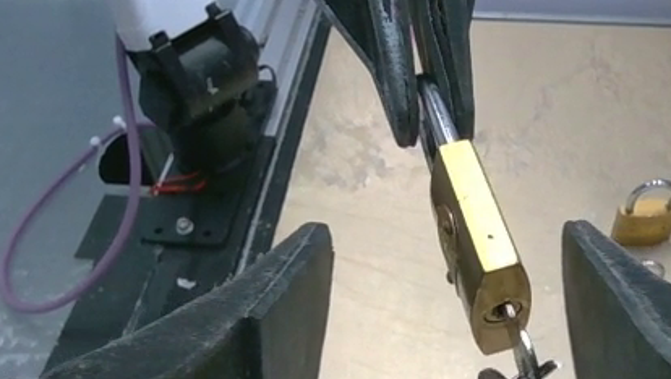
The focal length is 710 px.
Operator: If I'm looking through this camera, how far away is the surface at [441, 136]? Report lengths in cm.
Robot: Approximately 15.2 cm.
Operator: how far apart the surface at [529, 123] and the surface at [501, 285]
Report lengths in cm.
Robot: Around 55.1 cm.
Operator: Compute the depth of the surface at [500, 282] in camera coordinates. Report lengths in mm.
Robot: Its depth is about 125 mm.
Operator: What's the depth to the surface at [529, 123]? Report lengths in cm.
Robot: Around 64.8 cm.
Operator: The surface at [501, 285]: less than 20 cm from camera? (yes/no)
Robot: yes
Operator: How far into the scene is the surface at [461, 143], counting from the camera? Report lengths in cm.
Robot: I'd say 14.1 cm.
